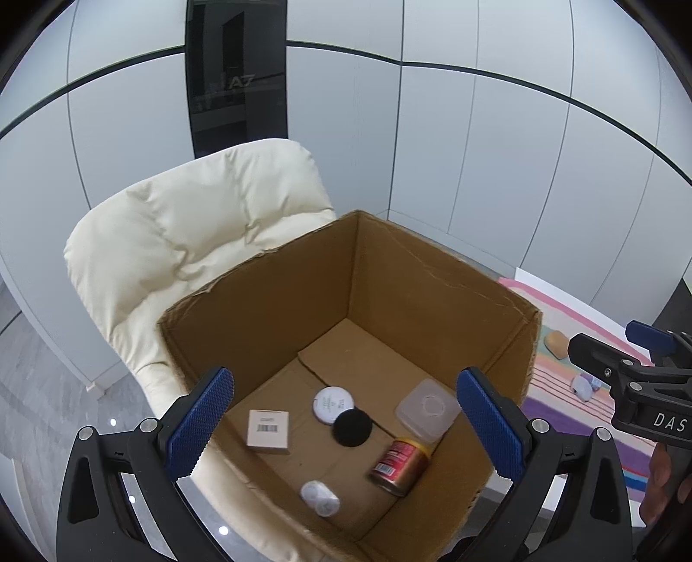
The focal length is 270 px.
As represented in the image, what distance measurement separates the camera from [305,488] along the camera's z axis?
10.32 inches

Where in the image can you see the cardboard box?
(433,285)

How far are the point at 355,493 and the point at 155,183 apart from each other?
0.545m

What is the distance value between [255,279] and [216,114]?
0.733 m

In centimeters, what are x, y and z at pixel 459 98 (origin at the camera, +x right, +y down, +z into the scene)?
(56.7, -95.1, 95.7)

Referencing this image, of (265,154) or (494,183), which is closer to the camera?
(265,154)

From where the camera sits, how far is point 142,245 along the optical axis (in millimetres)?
309

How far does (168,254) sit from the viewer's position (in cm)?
35.6

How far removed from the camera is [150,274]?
32.0 centimetres

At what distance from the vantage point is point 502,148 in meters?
0.957

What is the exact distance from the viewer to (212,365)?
27.3 centimetres

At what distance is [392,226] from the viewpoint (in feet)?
1.087

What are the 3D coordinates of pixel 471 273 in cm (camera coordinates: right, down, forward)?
(14.9, -2.1, 28.5)

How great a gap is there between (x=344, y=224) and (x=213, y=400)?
29.2 centimetres

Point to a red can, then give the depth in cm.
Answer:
(400, 465), 25.5 cm

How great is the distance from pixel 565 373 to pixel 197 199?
0.725m

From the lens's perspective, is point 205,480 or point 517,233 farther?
point 517,233

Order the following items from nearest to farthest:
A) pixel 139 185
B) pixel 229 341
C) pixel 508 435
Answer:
pixel 508 435, pixel 229 341, pixel 139 185

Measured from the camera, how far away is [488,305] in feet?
0.936
